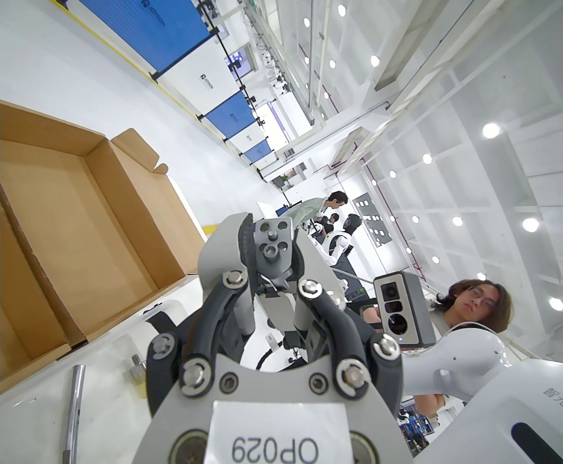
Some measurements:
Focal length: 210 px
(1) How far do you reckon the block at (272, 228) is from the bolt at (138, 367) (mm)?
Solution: A straight line from the block at (272, 228) to the bolt at (138, 367) would be 321 millimetres long.
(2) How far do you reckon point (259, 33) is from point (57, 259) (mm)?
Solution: A straight line from point (259, 33) to point (57, 259) would be 7217 millimetres long.
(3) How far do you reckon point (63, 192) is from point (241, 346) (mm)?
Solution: A straight line from point (63, 192) to point (241, 346) would be 417 millimetres long.
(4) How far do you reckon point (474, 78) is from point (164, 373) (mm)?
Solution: A straight line from point (474, 78) to point (164, 373) would be 4937 millimetres long.
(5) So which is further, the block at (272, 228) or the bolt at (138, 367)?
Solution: In this photo, of the block at (272, 228) and the bolt at (138, 367), the more distant one is the bolt.
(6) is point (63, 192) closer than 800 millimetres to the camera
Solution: Yep.
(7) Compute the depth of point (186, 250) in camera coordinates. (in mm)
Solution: The camera is separated from point (186, 250) by 503 millimetres.
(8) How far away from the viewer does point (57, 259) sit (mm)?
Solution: The camera sees point (57, 259) at a depth of 271 millimetres.
